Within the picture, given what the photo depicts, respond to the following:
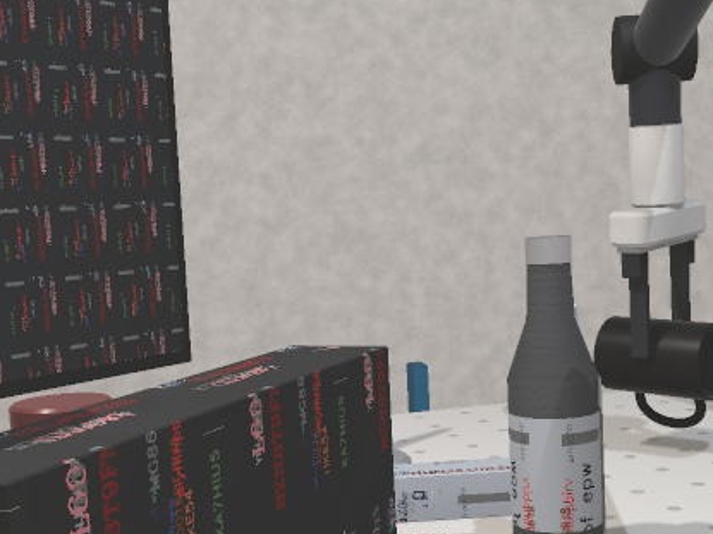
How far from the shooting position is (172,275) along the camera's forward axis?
0.983 meters

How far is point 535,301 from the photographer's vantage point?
0.732 metres

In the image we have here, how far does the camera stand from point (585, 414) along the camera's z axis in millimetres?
721

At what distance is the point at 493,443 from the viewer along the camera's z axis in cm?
117.7

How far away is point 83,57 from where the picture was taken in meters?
0.909

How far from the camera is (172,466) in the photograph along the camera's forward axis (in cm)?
39.1
